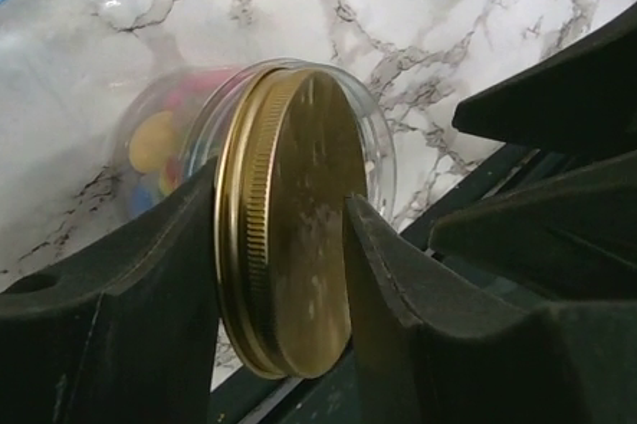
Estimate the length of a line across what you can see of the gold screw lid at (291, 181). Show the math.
True size: about 7.9 cm
Edge pixels: (291, 69), (291, 375)
Apparent size = 375 - 69 = 306 px
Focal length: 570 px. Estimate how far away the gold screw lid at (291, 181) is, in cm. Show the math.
Distance from the camera = focal length * true size / apparent size = 570 * 7.9 / 306 = 14.7 cm
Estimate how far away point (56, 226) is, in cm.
18.9
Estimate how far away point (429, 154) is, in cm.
32.6
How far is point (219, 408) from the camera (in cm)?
23.7
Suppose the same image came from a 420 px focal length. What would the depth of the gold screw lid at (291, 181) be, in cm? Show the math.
Distance from the camera = focal length * true size / apparent size = 420 * 7.9 / 306 = 10.8 cm
